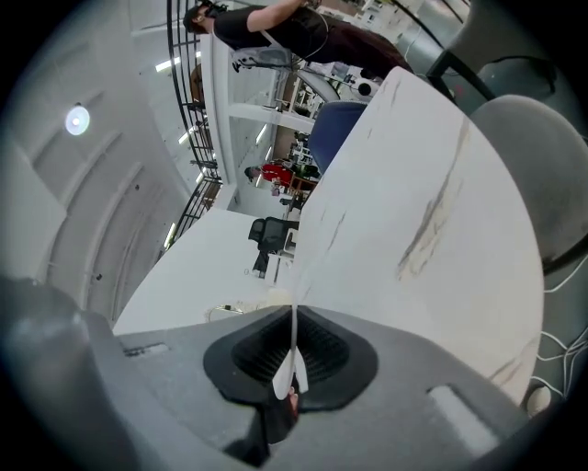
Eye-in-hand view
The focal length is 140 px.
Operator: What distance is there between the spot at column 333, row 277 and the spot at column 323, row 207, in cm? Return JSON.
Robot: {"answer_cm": 23}
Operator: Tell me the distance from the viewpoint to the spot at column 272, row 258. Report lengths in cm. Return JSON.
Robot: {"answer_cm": 151}
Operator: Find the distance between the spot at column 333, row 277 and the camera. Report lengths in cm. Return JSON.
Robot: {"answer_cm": 27}
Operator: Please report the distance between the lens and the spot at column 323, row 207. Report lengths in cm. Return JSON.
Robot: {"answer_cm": 42}
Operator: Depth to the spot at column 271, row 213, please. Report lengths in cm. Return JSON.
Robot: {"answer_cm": 499}
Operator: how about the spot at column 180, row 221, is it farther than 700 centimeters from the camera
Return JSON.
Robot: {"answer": false}
